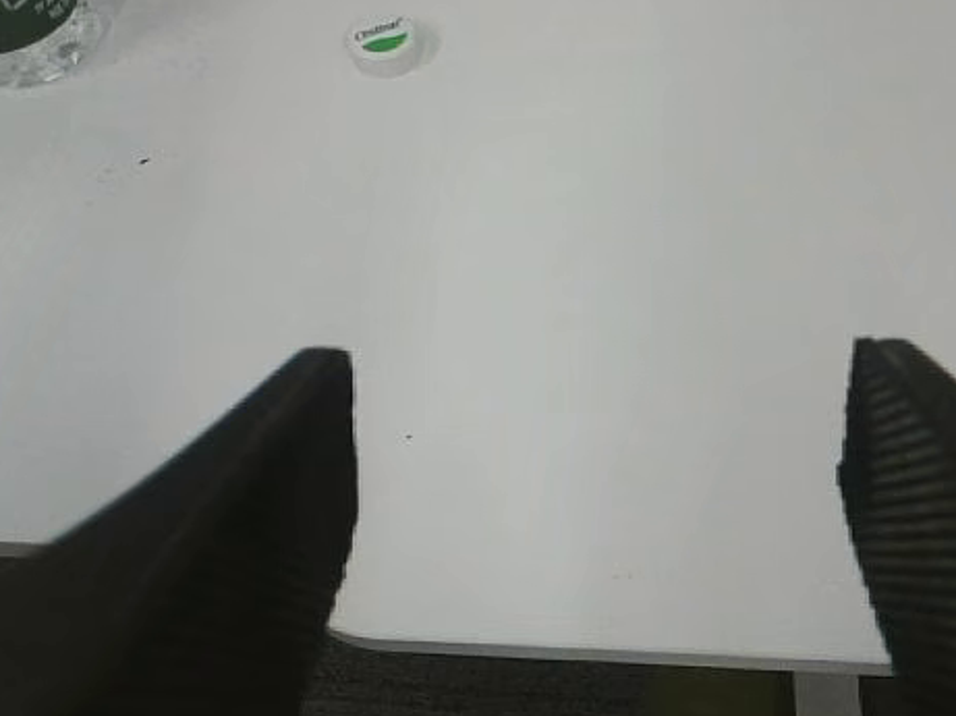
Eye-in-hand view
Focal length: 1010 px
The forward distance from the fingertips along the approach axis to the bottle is 32.3 centimeters.
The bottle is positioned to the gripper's left.
